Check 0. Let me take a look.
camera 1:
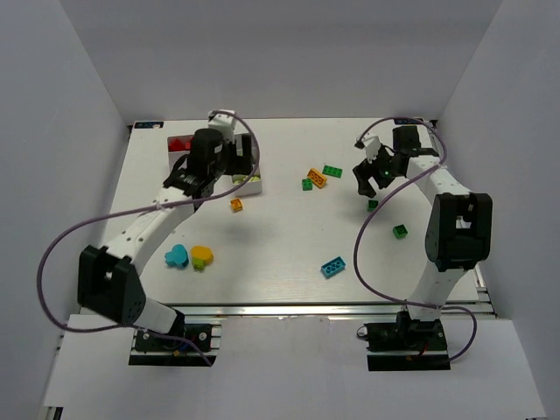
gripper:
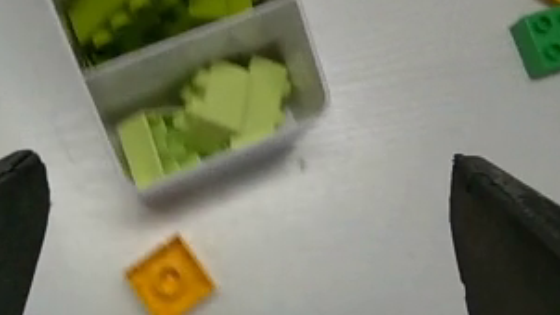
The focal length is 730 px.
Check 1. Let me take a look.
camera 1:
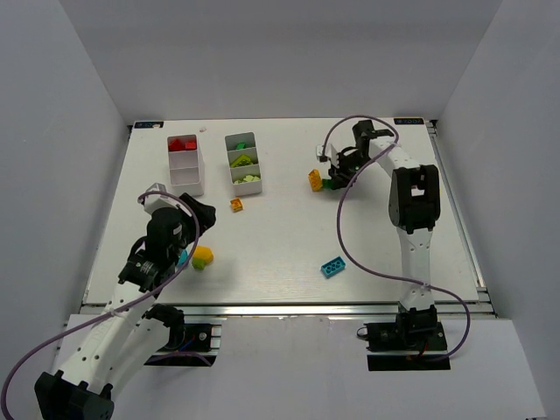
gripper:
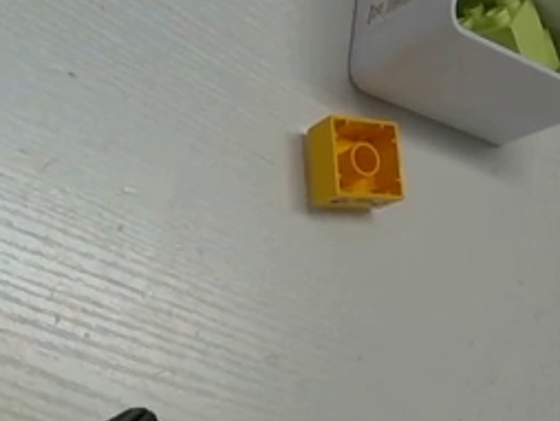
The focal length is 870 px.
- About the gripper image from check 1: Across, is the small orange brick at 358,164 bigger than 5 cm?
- no
